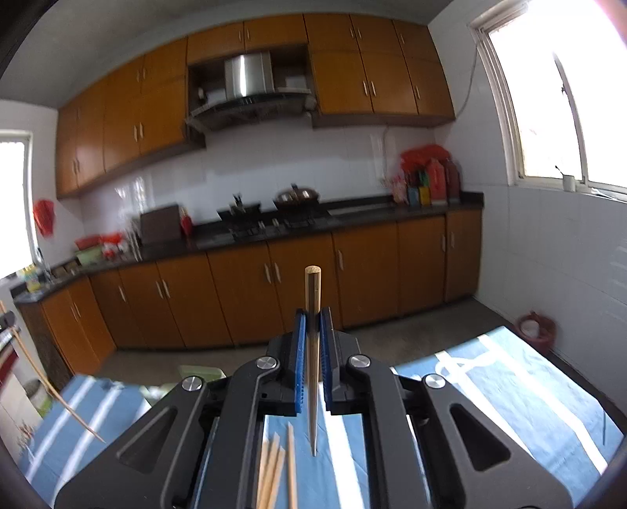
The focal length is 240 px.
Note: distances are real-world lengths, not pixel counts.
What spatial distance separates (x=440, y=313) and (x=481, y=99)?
5.281 ft

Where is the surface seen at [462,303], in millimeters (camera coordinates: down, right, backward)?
(394, 1203, -1657)

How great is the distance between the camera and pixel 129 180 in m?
1.664

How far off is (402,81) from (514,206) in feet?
3.873

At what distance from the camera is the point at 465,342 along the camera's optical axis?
1221 millimetres

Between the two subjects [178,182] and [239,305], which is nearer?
[239,305]

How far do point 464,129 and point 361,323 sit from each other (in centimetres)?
166.4

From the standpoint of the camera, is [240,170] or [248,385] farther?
[240,170]

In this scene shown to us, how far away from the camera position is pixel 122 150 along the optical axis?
4.144ft

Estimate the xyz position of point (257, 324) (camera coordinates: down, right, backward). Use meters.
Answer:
(0.454, -0.359, -1.489)

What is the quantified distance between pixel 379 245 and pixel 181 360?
1569 millimetres

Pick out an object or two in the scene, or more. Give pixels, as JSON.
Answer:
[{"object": "red pot", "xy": [532, 326]}]

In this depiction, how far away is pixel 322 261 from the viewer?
55.98 inches

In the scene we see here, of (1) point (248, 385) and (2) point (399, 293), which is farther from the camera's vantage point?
(2) point (399, 293)

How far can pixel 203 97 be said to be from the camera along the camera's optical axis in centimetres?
150.3

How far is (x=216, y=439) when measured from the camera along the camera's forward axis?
0.146ft

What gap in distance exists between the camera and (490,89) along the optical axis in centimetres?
98.9

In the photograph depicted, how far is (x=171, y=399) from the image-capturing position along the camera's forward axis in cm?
5.5
